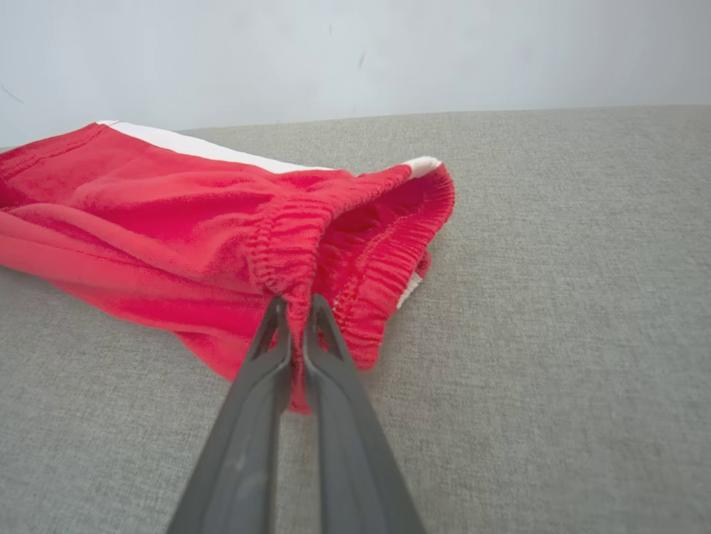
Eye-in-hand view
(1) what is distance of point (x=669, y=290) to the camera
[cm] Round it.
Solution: The distance from the camera to point (x=669, y=290) is 16 cm.
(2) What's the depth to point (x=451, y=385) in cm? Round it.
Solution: The distance from the camera to point (x=451, y=385) is 14 cm.
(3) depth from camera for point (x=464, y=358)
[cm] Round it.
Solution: The camera depth at point (x=464, y=358) is 14 cm.
